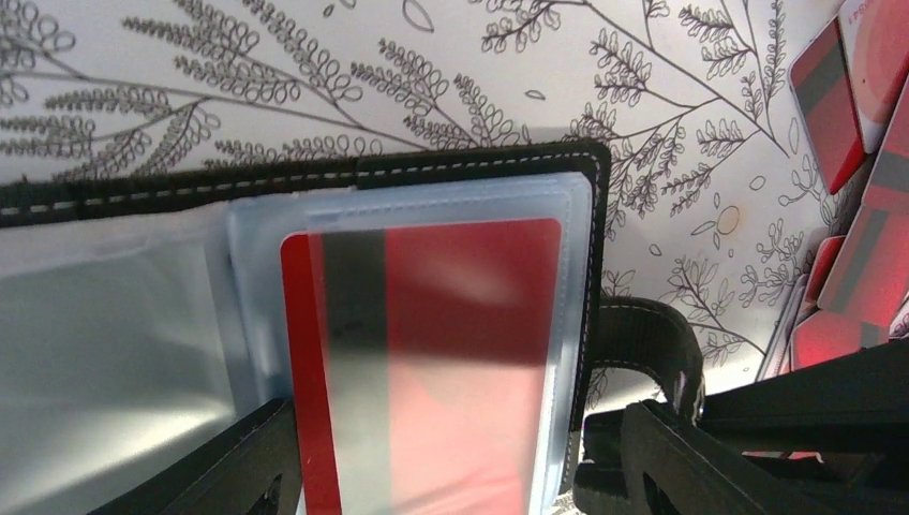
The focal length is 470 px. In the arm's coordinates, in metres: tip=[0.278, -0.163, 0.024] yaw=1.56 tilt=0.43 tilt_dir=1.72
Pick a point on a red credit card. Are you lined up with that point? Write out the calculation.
Red credit card: pixel (425, 300)
Going straight down, the gripper lands at: (451, 402)
Error right in the image ~ -0.004 m
Error up in the image ~ 0.026 m
Image right, in the arm's axes = (cos(yaw), sin(yaw)) = (cos(1.56), sin(1.56)) = (0.011, 1.000)
Image up, in the arm's axes = (-sin(yaw), cos(yaw)) = (-1.000, 0.011)
Move = error right * image right + error up * image up = -0.004 * (0.011, 1.000) + 0.026 * (-1.000, 0.011) = (-0.026, -0.004) m
New position = tip + move = (0.278, -0.163) + (-0.026, -0.004) = (0.252, -0.167) m
Distance to move = sqrt((-0.026)**2 + (-0.004)**2) = 0.026 m
Lined up (within 0.02 m)? 0.026 >= 0.02, so no
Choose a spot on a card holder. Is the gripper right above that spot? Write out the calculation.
Card holder: pixel (92, 211)
Going straight down, the gripper lands at: (451, 402)
Error right in the image ~ -0.056 m
Error up in the image ~ 0.048 m
Image right, in the arm's axes = (cos(yaw), sin(yaw)) = (cos(1.56), sin(1.56)) = (0.011, 1.000)
Image up, in the arm's axes = (-sin(yaw), cos(yaw)) = (-1.000, 0.011)
Move = error right * image right + error up * image up = -0.056 * (0.011, 1.000) + 0.048 * (-1.000, 0.011) = (-0.049, -0.055) m
New position = tip + move = (0.278, -0.163) + (-0.049, -0.055) = (0.229, -0.218) m
Distance to move = sqrt((-0.049)**2 + (-0.055)**2) = 0.074 m
Lined up (within 0.02 m)? 0.074 >= 0.02, so no
